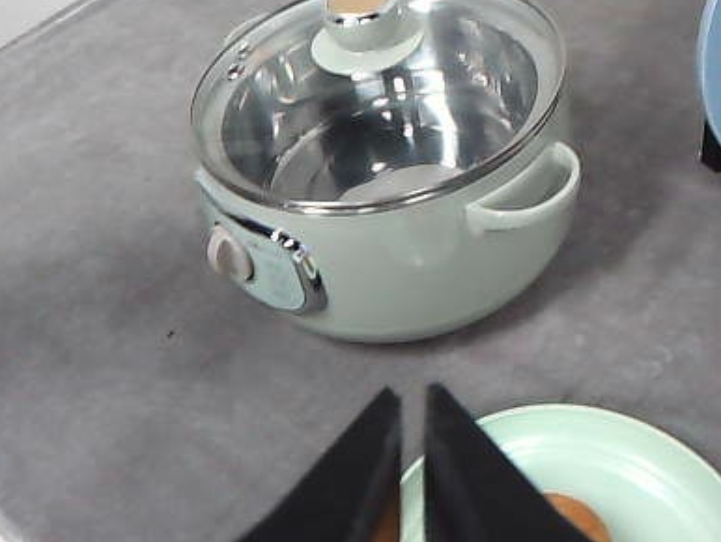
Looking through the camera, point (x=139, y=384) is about 58 cm away.
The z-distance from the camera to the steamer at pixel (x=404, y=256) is 47 cm.
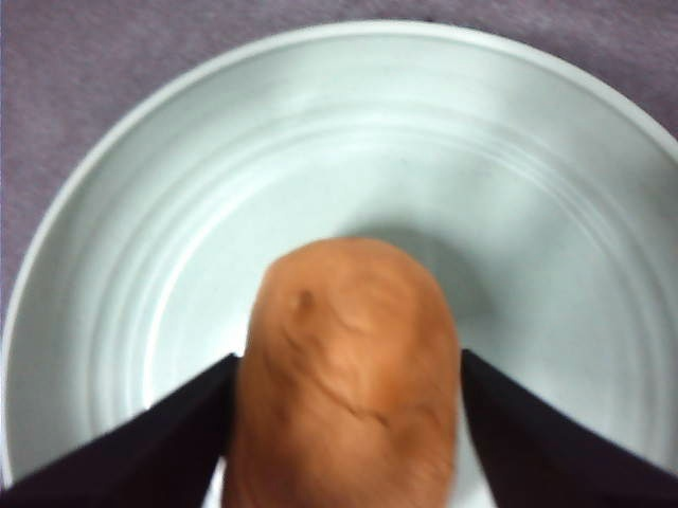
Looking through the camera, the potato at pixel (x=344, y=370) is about 9 cm away.
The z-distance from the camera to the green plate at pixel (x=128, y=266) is 14 cm.
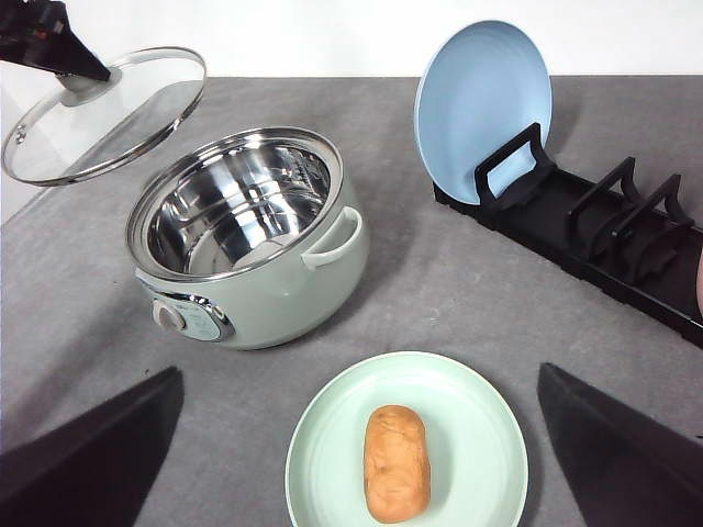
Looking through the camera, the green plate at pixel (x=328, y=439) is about 45 cm away.
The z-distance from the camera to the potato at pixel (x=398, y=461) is 38 cm.
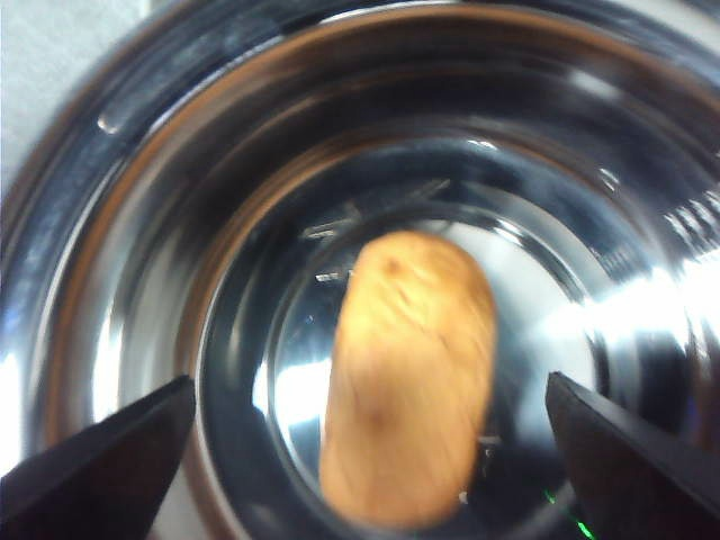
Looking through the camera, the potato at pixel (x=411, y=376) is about 14 cm away.
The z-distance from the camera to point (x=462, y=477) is 15 cm.
